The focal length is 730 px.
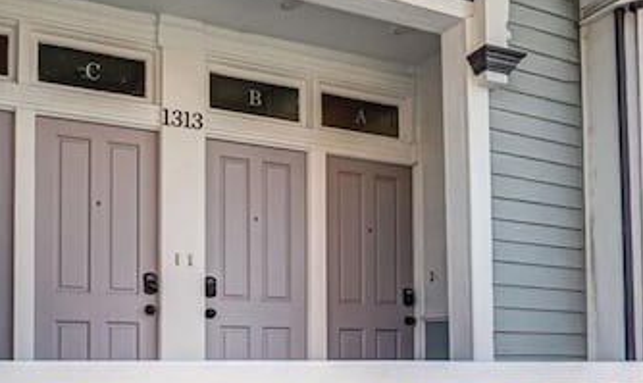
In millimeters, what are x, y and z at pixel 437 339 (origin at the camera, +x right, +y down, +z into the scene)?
(691, 897, 4490)

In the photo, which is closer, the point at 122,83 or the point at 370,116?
the point at 122,83

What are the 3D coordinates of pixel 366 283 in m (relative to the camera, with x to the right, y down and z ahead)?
(0.27, 0.56, 4.48)

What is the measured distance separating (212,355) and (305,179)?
1175 millimetres

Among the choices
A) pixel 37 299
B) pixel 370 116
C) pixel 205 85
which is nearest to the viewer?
pixel 37 299

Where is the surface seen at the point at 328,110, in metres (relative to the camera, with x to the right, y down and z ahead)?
(0.03, -0.48, 4.50)

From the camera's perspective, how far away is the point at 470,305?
357cm

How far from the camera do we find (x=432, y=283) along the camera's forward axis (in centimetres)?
457

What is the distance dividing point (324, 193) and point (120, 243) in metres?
1.29

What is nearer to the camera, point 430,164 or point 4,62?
point 4,62

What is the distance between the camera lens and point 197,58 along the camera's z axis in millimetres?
3933

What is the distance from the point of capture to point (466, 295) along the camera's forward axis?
11.8ft

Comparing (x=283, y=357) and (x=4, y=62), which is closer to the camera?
(x=4, y=62)

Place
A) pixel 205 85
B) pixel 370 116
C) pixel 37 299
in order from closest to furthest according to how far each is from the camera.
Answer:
pixel 37 299
pixel 205 85
pixel 370 116

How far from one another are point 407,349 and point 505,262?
110cm

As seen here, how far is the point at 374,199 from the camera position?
4.60 m

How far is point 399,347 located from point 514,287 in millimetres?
1022

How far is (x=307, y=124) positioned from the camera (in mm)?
4367

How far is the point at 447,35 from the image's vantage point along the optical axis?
12.4 ft

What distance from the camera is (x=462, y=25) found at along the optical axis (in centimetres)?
369

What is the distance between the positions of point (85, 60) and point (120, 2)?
339 millimetres

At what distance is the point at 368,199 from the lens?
458 cm

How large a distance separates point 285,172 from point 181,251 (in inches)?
33.0
